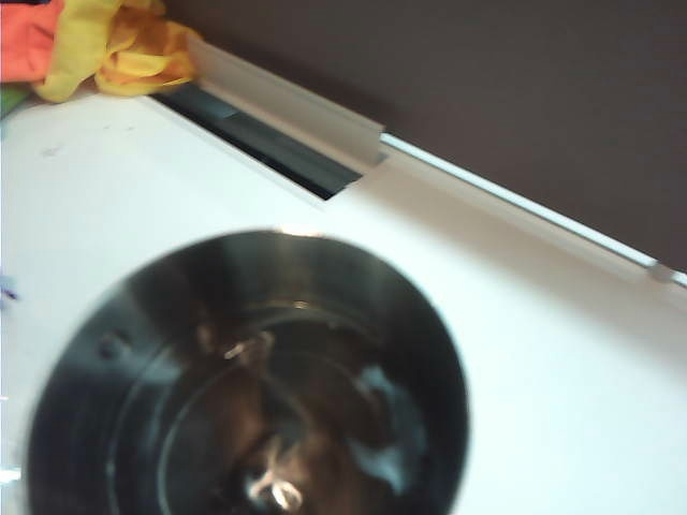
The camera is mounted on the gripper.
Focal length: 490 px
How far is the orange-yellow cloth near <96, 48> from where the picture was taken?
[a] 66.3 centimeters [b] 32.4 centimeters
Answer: a
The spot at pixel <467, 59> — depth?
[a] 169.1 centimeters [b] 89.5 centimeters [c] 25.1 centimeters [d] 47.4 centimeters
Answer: d
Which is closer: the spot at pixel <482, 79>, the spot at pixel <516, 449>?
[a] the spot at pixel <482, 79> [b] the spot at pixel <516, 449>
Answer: b
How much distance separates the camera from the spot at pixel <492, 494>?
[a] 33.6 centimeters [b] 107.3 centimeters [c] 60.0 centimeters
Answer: a
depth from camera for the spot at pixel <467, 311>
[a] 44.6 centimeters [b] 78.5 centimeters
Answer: a
